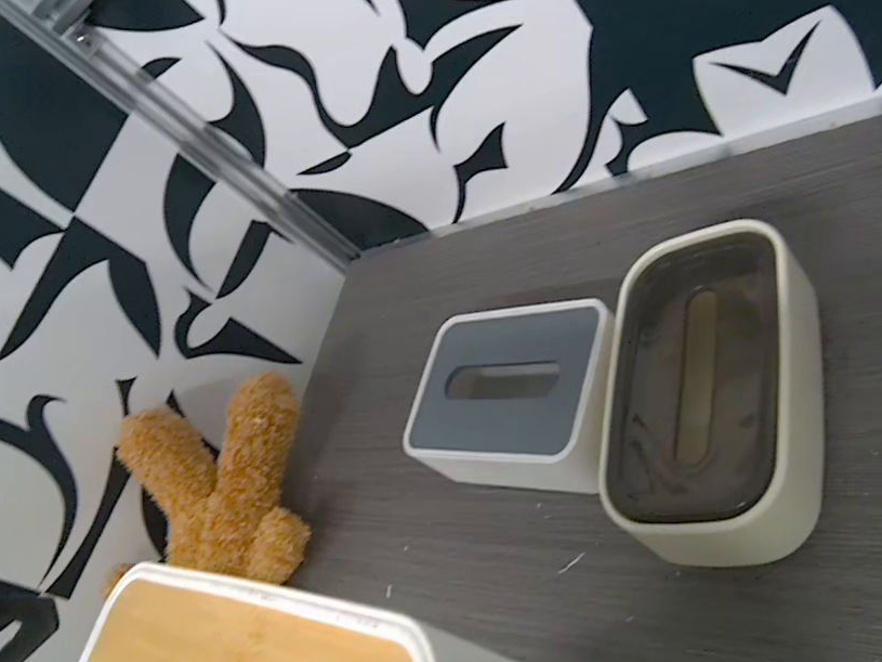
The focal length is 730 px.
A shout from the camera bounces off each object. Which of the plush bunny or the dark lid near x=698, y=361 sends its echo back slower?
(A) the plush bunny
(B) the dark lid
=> (A)
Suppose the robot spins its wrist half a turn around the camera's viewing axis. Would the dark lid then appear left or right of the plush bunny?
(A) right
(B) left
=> (B)
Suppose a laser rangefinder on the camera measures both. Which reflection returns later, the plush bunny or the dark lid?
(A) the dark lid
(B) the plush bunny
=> (B)
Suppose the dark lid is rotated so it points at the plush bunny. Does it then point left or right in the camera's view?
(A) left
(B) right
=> (A)
